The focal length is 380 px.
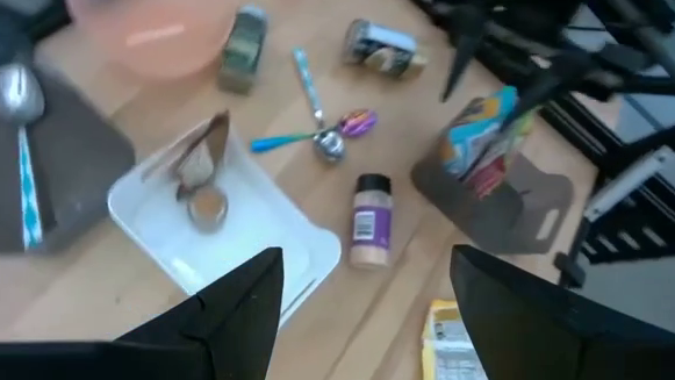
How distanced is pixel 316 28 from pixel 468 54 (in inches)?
11.44

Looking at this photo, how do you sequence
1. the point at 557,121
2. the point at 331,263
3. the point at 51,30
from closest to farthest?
the point at 331,263 < the point at 51,30 < the point at 557,121

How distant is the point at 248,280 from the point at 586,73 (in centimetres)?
33.5

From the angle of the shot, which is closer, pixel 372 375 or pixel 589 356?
pixel 589 356

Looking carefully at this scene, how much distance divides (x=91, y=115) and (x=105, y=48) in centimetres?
7.9

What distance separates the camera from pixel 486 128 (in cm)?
42.9

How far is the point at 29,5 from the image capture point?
1.367 feet

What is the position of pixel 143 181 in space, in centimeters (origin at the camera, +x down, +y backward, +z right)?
(-0.8, -36.1, -18.9)

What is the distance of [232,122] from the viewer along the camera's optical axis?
1.533 ft

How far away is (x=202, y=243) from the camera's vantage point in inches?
16.16

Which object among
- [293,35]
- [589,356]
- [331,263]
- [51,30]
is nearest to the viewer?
[589,356]

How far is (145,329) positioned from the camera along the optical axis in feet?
0.201

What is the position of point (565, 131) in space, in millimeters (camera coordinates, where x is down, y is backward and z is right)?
(-102, -668, 401)

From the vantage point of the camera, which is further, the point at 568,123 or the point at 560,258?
the point at 568,123

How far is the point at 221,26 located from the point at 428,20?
361 millimetres

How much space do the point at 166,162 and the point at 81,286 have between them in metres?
0.148

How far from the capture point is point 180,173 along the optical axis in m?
0.342

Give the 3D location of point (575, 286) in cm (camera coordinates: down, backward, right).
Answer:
(14.8, -58.1, 36.6)

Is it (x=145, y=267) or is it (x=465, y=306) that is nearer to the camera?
(x=465, y=306)

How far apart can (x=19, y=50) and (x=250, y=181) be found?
0.287m

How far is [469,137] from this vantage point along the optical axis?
427mm

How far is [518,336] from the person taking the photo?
0.075 meters

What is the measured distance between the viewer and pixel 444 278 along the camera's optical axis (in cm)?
50.4
